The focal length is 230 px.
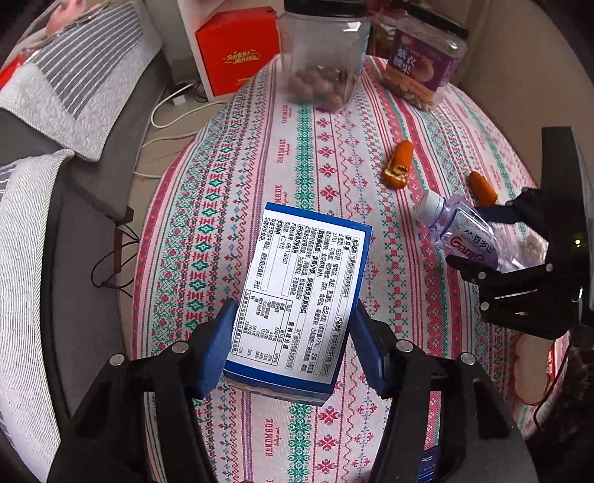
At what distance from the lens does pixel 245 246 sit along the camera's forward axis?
0.658 feet

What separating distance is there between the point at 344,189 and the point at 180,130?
665 mm

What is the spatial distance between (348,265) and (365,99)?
28.0 centimetres

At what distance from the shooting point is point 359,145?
0.24m

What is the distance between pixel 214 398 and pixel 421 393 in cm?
17.2

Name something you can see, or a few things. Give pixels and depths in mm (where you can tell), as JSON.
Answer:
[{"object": "purple label", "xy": [423, 63]}, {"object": "red carton", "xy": [238, 52], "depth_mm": 534}, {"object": "blue-and-white printed box", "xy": [301, 282], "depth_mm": 106}, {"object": "grey striped sofa cover", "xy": [74, 74]}, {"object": "patterned tablecloth", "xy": [304, 167], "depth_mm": 229}]

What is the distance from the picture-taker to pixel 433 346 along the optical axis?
6.49 inches

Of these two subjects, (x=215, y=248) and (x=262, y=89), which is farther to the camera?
(x=262, y=89)

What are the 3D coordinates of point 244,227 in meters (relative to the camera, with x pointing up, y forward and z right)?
(0.017, 0.207, -0.044)

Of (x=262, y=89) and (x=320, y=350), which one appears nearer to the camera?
(x=320, y=350)

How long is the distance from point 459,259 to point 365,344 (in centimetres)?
14.6

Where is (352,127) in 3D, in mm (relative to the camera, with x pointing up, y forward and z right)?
(147, 249, 74)

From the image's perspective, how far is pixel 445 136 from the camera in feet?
0.81

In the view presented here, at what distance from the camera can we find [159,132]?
2.031 feet

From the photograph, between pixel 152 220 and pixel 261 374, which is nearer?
pixel 261 374

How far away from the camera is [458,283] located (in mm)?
184

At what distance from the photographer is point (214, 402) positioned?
0.15 meters

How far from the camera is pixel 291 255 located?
109mm
